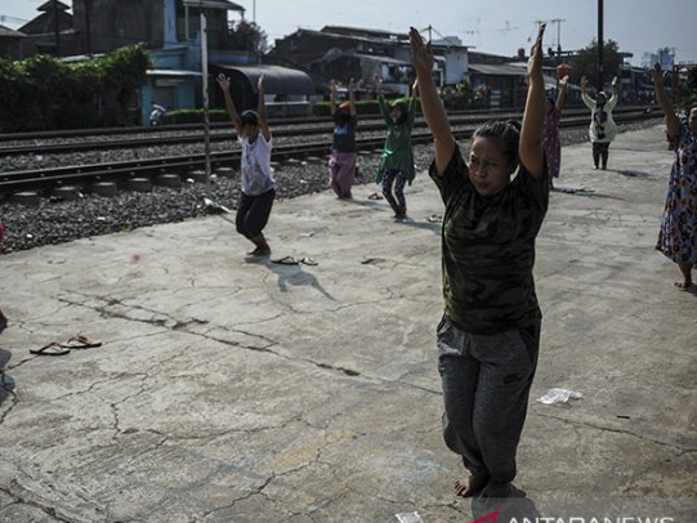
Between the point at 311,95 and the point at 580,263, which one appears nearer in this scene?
the point at 580,263

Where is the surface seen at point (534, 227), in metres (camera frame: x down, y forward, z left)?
(-0.14, 3.13, -0.76)

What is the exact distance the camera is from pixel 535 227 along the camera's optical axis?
3133 millimetres

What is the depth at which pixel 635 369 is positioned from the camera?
5017 millimetres

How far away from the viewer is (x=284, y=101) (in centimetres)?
4527

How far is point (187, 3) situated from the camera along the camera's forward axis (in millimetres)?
46241

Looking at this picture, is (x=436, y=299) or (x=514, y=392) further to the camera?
(x=436, y=299)

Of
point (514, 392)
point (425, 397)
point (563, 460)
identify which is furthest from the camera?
point (425, 397)

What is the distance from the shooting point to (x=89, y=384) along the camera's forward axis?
16.0 ft

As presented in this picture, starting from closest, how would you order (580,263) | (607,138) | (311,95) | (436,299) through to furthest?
1. (436,299)
2. (580,263)
3. (607,138)
4. (311,95)

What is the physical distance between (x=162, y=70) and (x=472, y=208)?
137ft

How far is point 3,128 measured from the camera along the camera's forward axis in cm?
2823

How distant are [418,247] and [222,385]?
4.59 meters

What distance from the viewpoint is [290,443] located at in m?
4.02

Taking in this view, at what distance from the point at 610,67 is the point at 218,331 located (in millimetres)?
77984

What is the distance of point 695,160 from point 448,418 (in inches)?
182

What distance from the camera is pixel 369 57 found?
171 ft

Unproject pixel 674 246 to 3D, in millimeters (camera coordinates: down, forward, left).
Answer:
(-137, 6960, -2962)

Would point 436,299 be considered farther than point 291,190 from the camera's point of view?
No

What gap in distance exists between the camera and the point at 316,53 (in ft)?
184

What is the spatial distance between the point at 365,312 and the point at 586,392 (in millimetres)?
2244

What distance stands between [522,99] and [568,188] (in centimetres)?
5634

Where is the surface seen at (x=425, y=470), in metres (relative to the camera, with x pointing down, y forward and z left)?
(1.02, 3.72, -0.38)
